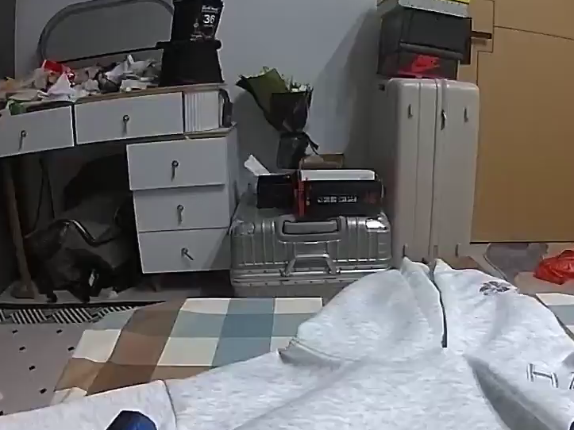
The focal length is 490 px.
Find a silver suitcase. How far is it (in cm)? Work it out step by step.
Pixel: (283, 255)
Edges: (231, 245), (391, 247)
Span in the image = sqrt((391 - 231)^2 + (247 - 245)^2) = 160 px
Actual span: about 42.4 cm
Depth = focal length * actual span / span in the image = 490 * 42.4 / 160 = 129.8 cm
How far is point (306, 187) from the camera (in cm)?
122.5
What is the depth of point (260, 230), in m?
1.231
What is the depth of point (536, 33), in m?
1.702
